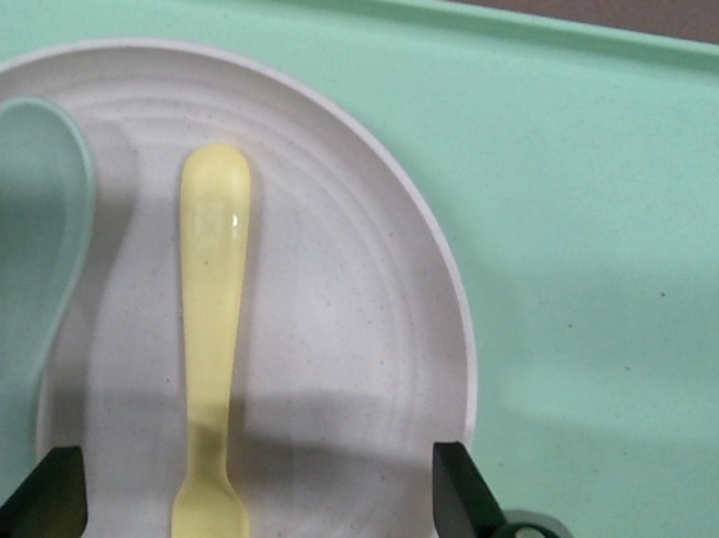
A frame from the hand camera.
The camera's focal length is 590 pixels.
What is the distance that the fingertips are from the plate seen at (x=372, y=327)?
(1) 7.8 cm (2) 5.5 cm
(2)
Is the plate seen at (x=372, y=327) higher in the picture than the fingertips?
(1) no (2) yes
(2)
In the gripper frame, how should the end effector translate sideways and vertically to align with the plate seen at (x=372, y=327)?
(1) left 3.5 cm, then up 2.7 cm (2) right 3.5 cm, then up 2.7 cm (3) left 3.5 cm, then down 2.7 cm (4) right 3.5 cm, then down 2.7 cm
(2)
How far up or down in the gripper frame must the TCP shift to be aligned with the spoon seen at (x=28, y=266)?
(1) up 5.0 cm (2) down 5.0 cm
(1)
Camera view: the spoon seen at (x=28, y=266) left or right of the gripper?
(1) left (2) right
(1)
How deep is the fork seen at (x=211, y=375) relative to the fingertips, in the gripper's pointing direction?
2.2 cm
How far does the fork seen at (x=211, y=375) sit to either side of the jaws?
left 1.6 cm
